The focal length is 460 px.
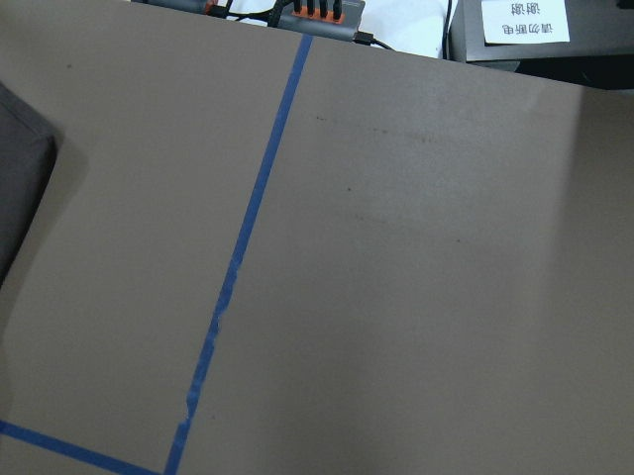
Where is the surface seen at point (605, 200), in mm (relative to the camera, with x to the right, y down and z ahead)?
(235, -29, 373)

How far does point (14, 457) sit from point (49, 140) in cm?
27.4

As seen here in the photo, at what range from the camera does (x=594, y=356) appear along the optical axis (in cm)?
35.0

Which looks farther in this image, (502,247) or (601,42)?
(601,42)

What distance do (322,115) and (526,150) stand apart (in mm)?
177

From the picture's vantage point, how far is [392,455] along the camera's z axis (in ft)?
1.14

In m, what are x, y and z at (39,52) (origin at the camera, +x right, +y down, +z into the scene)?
(-0.272, -0.179, 0.444)

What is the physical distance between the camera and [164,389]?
1.215ft

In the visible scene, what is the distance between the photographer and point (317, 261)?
1.252 feet

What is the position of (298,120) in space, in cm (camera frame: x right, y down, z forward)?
(-1.7, -10.3, 40.8)

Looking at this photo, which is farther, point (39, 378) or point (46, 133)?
point (46, 133)

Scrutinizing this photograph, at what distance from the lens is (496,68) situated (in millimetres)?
441

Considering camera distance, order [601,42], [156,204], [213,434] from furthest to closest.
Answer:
[601,42] → [156,204] → [213,434]

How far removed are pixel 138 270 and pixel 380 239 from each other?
20.8cm

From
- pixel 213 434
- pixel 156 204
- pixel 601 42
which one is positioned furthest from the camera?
pixel 601 42

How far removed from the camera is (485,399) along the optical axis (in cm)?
35.0

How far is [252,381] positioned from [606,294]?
11.34 inches

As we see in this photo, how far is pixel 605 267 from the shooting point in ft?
1.19

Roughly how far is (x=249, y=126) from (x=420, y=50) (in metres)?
0.23

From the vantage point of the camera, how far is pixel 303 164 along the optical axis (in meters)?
0.40

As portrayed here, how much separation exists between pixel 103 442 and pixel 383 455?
222 mm

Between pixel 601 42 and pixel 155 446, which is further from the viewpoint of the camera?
pixel 601 42

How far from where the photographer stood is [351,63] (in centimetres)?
41.5
